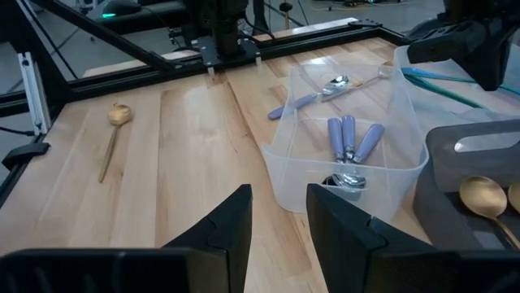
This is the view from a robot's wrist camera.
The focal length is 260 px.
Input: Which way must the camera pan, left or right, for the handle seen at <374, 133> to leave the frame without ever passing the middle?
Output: left
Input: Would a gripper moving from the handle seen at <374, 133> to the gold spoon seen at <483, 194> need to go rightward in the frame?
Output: yes
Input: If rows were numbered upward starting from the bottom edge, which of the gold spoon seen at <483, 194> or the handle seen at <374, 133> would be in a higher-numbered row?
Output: the handle
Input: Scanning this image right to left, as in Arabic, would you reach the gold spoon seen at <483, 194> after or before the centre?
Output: before
